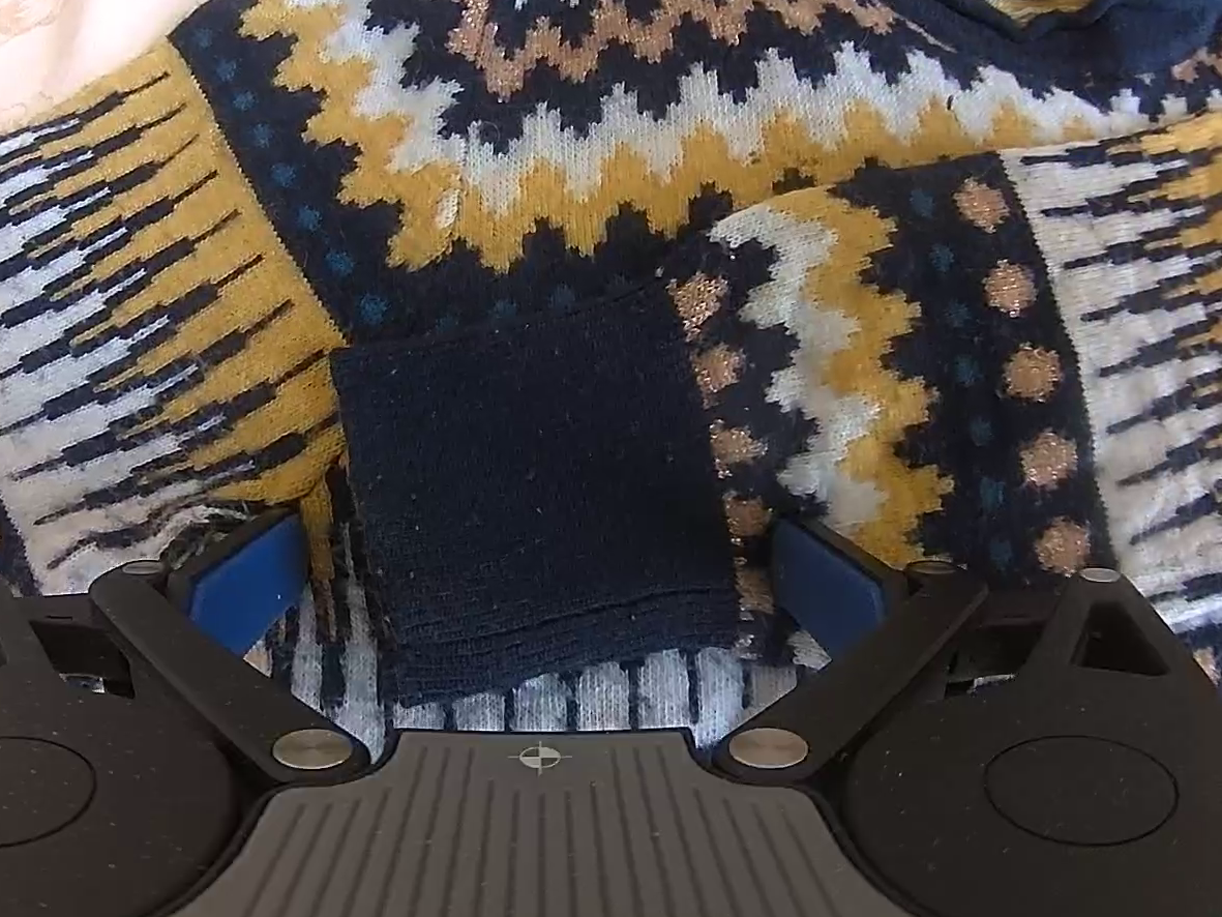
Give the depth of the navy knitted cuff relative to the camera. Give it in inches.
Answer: The z-distance from the camera to the navy knitted cuff is 5.3 in.
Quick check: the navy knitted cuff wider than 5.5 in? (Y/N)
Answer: N
